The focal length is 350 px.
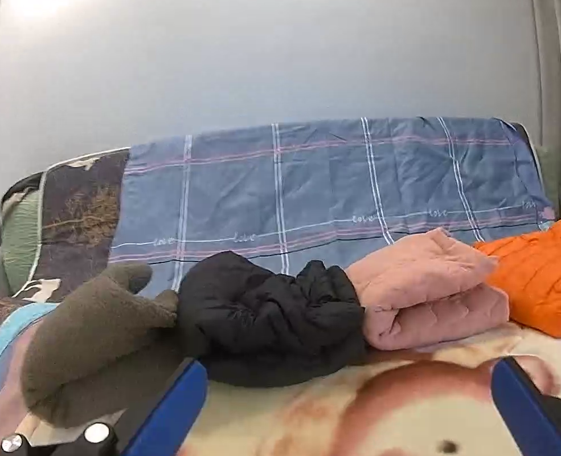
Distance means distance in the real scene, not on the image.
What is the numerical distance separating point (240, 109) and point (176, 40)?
41.2 centimetres

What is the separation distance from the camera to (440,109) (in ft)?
4.21

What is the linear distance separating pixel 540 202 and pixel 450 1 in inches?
37.81

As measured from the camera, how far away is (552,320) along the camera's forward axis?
0.35 m

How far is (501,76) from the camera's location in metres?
1.26

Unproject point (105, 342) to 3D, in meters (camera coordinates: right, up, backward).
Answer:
(-0.206, -0.122, -0.352)

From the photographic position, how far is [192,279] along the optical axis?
1.605ft

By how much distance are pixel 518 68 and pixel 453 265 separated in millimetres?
1445

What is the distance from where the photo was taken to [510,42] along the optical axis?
3.996 ft

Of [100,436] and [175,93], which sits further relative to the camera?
[175,93]

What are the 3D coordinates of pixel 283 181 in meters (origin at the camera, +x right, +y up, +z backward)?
(0.009, 0.146, -1.108)

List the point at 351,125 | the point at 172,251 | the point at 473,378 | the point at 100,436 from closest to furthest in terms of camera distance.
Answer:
the point at 100,436 → the point at 473,378 → the point at 172,251 → the point at 351,125

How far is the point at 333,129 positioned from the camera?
1.16 m

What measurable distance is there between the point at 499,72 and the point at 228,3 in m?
1.20

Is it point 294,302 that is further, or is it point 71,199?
point 71,199

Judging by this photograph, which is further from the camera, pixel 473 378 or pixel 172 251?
pixel 172 251

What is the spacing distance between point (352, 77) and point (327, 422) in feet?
4.08

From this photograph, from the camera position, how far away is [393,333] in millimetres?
401

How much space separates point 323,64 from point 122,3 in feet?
3.08

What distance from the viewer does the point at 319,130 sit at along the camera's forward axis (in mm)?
1160

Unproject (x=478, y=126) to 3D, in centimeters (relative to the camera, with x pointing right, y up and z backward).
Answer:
(72.7, 40.5, -114.2)

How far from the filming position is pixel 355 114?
1281mm

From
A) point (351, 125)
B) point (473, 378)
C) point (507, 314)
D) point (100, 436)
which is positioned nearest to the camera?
point (100, 436)
